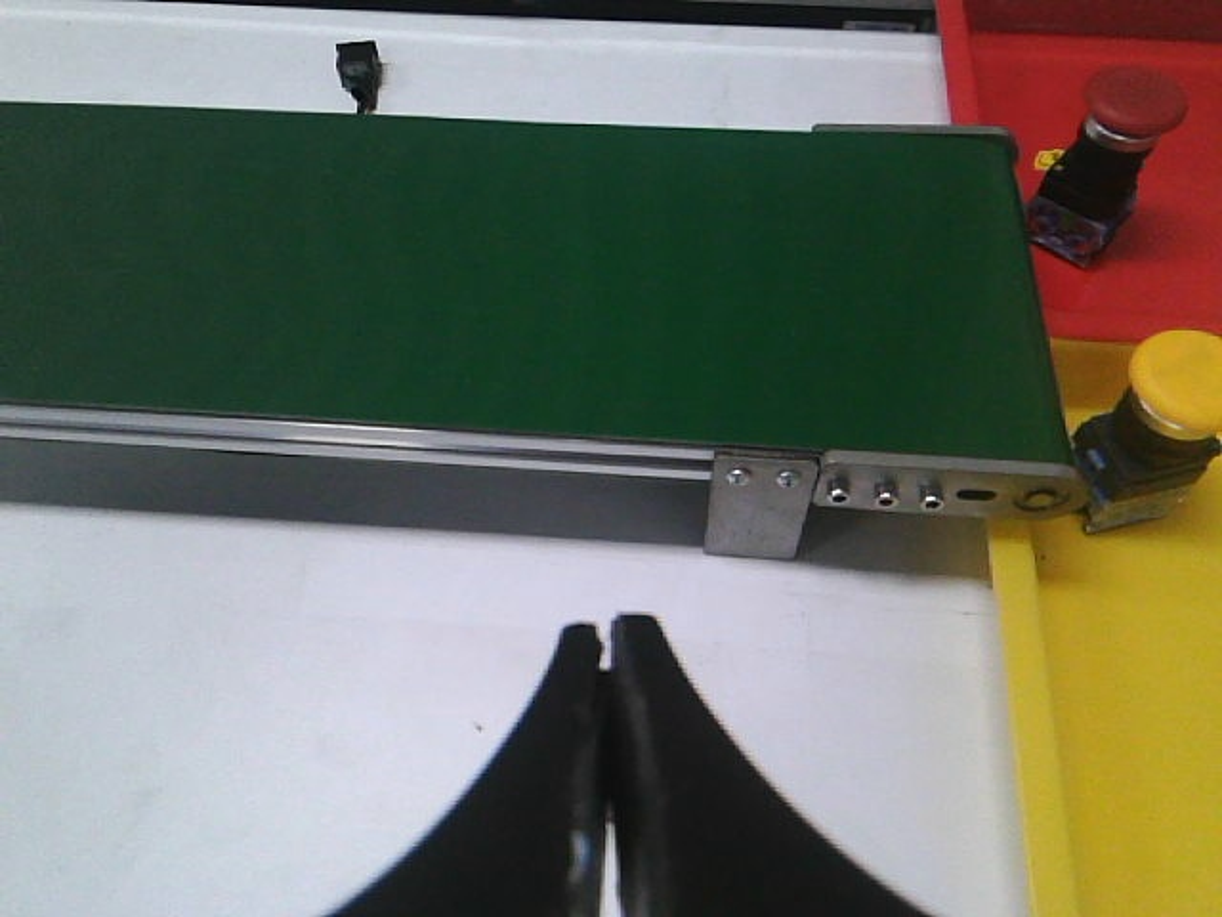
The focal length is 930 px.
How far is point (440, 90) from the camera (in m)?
0.49
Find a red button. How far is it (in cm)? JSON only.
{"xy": [1135, 100], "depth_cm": 35.1}
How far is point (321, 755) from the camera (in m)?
0.31
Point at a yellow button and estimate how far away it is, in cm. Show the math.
Position in the image: (1177, 363)
Edge pixels: (1175, 331), (1175, 432)
Size in pixels = 432 - 331 = 101 px
Physical size ≈ 3.2 cm
Distance = focal length × physical size / size in pixels = 930 × 3.2 / 101 = 29.5 cm
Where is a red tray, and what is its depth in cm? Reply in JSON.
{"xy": [1020, 58], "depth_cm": 48.3}
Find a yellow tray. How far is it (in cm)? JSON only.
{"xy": [1114, 612], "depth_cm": 32.6}
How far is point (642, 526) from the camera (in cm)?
35.1
